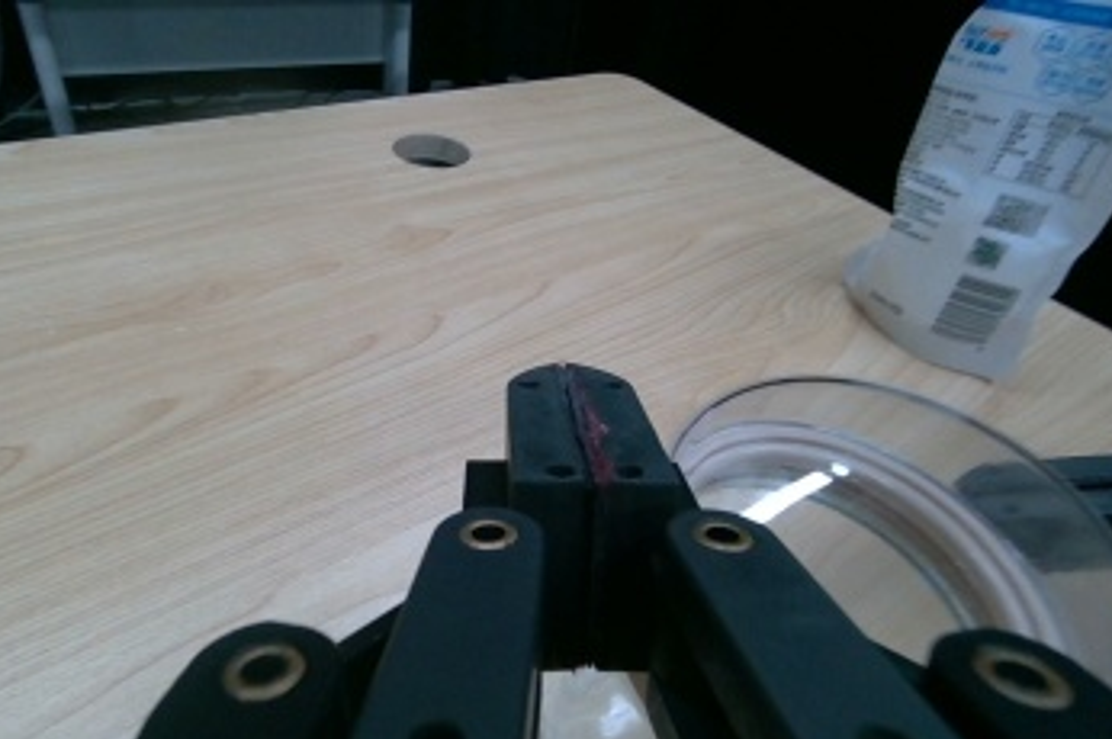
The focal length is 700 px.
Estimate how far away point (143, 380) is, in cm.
26.4
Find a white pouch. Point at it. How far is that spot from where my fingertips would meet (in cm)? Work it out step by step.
Where the fingertips would meet: at (555, 432), depth ≈ 11.4 cm
White pouch: at (1049, 104), depth ≈ 28.1 cm
Ahead = object depth - fingertip depth = 28.1 - 11.4 = 16.7 cm
Right of the fingertips ≈ 21.5 cm
Down from the fingertips ≈ -12.2 cm
Total distance = √(ahead² + right² + down²) = √(16.7² + 21.5² + (-12.2)²) = 29.8 cm
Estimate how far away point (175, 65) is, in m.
1.438
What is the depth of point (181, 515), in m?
0.223
